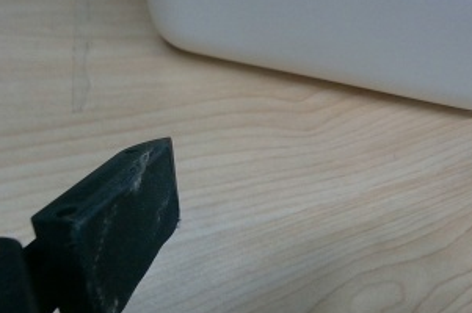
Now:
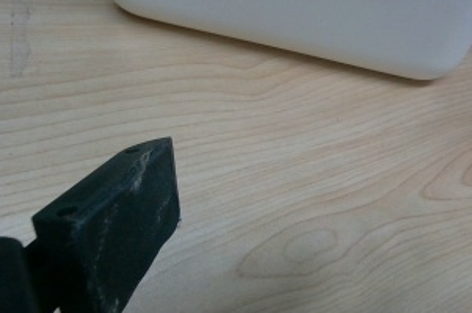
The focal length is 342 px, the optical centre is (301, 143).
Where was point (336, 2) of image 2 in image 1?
[394, 35]
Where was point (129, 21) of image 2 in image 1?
[181, 53]
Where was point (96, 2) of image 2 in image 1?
[149, 34]
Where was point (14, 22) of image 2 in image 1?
[75, 57]
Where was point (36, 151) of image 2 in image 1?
hidden
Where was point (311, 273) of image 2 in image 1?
out of view
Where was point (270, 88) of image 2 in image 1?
[323, 122]
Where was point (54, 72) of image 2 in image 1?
[111, 107]
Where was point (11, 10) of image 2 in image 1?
[73, 45]
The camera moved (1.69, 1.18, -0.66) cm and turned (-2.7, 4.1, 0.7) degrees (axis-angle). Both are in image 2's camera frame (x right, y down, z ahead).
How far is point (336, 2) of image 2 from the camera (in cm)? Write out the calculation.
In image 1: (394, 35)
Lens distortion: small
Without the rotation = (394, 35) rotated by (2.7, -4.1, -0.7) degrees = (368, 18)
Parallax in x = 368 - 336 = 32 px
Pixels from centre = 368 - 301 = 67 px
Depth = (focal length * move right - pixels from centre * move ahead) / parallax = (342 * 1.69 - 67 * (-0.66)) / 32 = (577.98 - (-44.22)) / 32 = 622.2 / 32 = 19.4 cm
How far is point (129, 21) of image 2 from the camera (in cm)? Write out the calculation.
In image 1: (181, 53)
Lens distortion: small
Without the rotation = (181, 53) rotated by (2.7, -4.1, -0.7) degrees = (150, 34)
Parallax in x = 150 - 129 = 21 px
Pixels from centre = 150 - 301 = -151 px
Depth = (focal length * move right - pixels from centre * move ahead) / parallax = (342 * 1.69 - (-151) * (-0.66)) / 21 = (577.98 - 99.66) / 21 = 478.32 / 21 = 22.8 cm
